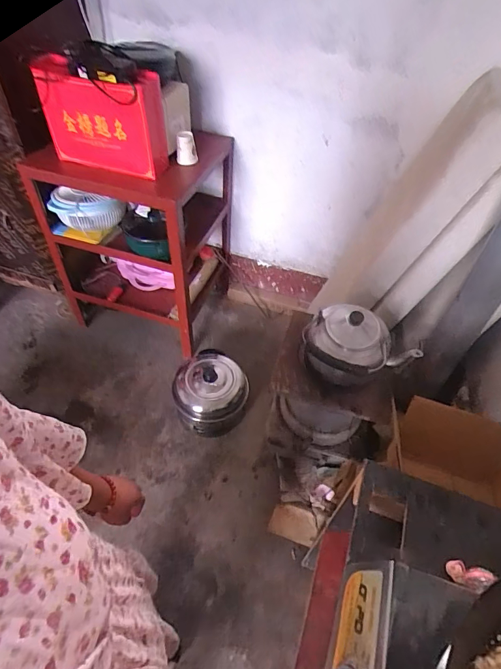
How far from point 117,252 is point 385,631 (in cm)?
131.0

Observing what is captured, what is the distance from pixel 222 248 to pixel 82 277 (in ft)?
2.022

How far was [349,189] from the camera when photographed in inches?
56.66

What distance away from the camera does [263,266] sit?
1837 millimetres

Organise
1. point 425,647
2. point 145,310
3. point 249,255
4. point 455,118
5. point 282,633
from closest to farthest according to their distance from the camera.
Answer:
point 425,647 → point 455,118 → point 282,633 → point 145,310 → point 249,255

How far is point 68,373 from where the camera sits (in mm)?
1779

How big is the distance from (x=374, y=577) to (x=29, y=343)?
1714mm

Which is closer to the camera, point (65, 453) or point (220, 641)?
point (65, 453)

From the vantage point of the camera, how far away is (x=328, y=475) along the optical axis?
1368 mm

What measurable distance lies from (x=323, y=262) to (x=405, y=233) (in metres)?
0.628

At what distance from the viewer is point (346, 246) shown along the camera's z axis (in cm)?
160.5

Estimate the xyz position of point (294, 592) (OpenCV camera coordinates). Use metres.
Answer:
(0.135, 0.791, 1.231)

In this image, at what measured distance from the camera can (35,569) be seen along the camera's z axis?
0.248 m

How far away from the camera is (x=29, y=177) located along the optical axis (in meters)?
1.324

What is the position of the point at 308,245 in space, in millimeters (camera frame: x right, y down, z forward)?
(244, -372, 1679)

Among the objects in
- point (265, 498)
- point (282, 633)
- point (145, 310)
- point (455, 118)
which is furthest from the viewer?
point (145, 310)

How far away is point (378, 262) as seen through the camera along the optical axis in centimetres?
120.7

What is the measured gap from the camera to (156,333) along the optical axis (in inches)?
71.59

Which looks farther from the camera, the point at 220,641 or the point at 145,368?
the point at 145,368

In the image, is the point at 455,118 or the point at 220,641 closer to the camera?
the point at 455,118

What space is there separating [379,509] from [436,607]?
0.248 metres

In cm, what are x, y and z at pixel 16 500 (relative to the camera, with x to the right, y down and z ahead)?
(-15.2, 10.8, 26.1)

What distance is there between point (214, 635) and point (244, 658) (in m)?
0.106
